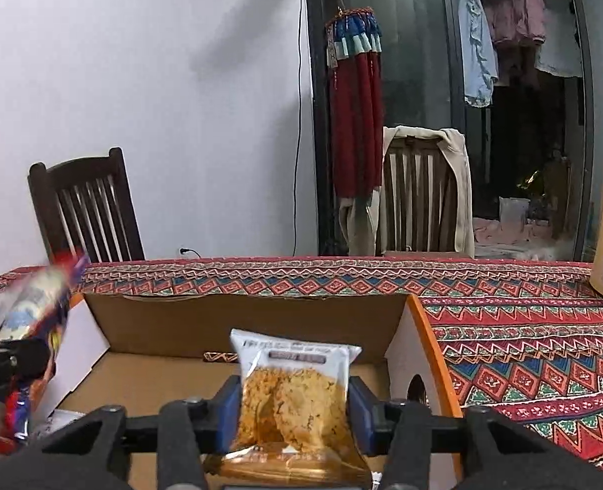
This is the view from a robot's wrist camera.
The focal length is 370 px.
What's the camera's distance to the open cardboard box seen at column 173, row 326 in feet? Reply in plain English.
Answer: The depth is 1 ft.
